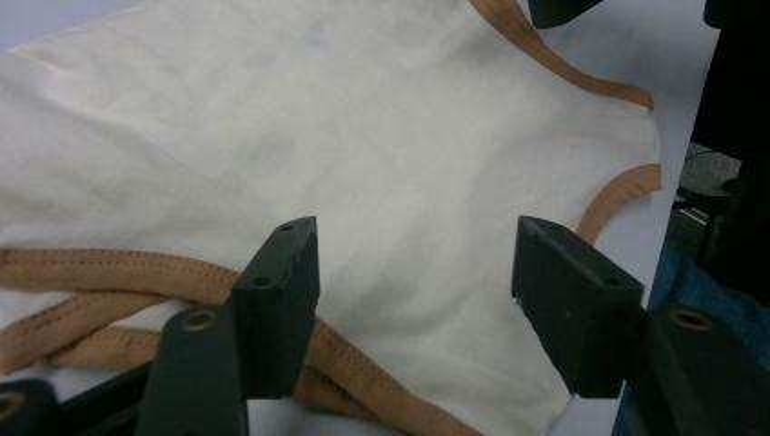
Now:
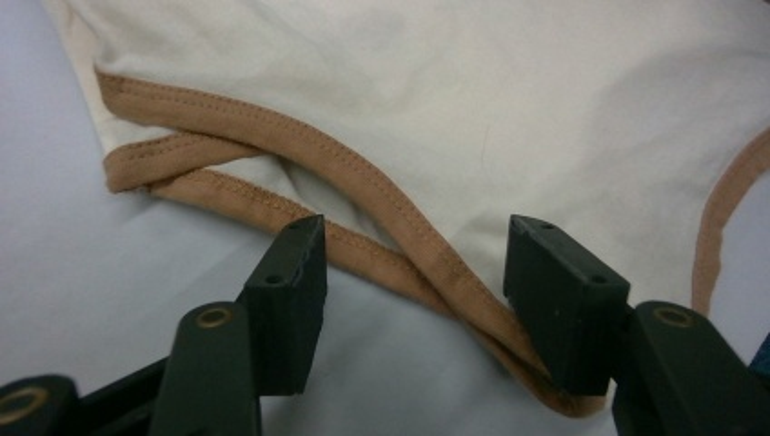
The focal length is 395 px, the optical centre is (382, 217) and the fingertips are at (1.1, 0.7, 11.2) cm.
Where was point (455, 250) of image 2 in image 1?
[367, 356]
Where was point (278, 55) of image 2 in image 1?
[175, 199]
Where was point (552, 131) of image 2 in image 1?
[436, 223]
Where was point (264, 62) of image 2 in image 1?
[161, 209]
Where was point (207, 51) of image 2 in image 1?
[101, 208]
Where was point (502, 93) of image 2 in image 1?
[388, 196]
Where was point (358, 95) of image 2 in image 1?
[259, 222]
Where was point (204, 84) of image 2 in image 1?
[100, 241]
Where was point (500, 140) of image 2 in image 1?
[393, 241]
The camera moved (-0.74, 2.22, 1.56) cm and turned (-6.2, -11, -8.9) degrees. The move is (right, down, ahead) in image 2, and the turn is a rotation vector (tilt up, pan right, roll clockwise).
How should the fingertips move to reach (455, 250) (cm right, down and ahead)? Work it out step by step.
In image 1: (367, 356)
Lens distortion: small
Corrected for the turn = (367, 356) rotated by (6.2, 11, 8.9) degrees = (425, 312)
Parallax in y = 312 − 250 = 62 px
Pixels from centre = 312 − 217 = 95 px
Depth = (focal length × move down − pixels from centre × move ahead) ÷ parallax = (395 × 2.22 − 95 × 1.56) ÷ 62 = (876.9 − 148.2) ÷ 62 = 728.7 ÷ 62 = 11.8 cm
Right of the camera = (x − centre x) × depth ÷ focal length = (455 − 382) × 11.8 ÷ 395 = 2.2 cm
Down from the camera = (y − centre y) × depth ÷ focal length = (250 − 217) × 11.8 ÷ 395 = 1.0 cm
Offset = (right, down, depth) − fingertips = (2.2, 1.0, 11.8) − (1.1, 0.7, 11.2) = (1.1, 0.3, 0.6) cm
Between the fingers? yes
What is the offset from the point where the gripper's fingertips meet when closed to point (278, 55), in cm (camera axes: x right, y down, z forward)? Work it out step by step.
In image 1: (175, 199)
Lens distortion: small
Corrected for the turn = (175, 199) rotated by (6.2, 11, 8.9) degrees = (269, 134)
Parallax in y = 134 − 55 = 79 px
Pixels from centre = 134 − 217 = -83 px
Depth = (focal length × move down − pixels from centre × move ahead) ÷ parallax = (395 × 2.22 − (-83) × 1.56) ÷ 79 = (876.9 − (-129.48)) ÷ 79 = 1006.38 ÷ 79 = 12.7 cm
Right of the camera = (x − centre x) × depth ÷ focal length = (278 − 382) × 12.7 ÷ 395 = -3.3 cm
Down from the camera = (y − centre y) × depth ÷ focal length = (55 − 217) × 12.7 ÷ 395 = -5.2 cm
Offset = (right, down, depth) − fingertips = (-3.3, -5.2, 12.7) − (1.1, 0.7, 11.2) = (-4.4, -5.9, 1.5) cm
Between the fingers? no
